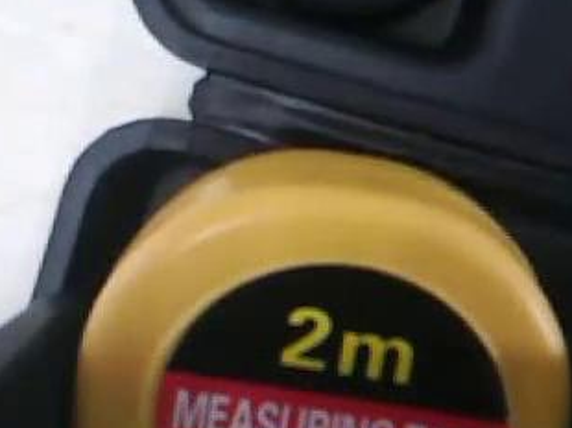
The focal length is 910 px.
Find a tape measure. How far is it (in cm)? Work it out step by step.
Pixel: (323, 395)
Opposite edges: (80, 377), (568, 405)
Apparent span = sqrt((568 - 80)**2 + (405 - 377)**2) = 489 px
Actual span ~ 5.9 cm
Depth = focal length * actual span / apparent span = 910 * 5.9 / 489 = 11.0 cm
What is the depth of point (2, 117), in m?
0.150
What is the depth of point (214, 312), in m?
0.106
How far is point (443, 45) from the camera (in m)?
0.131
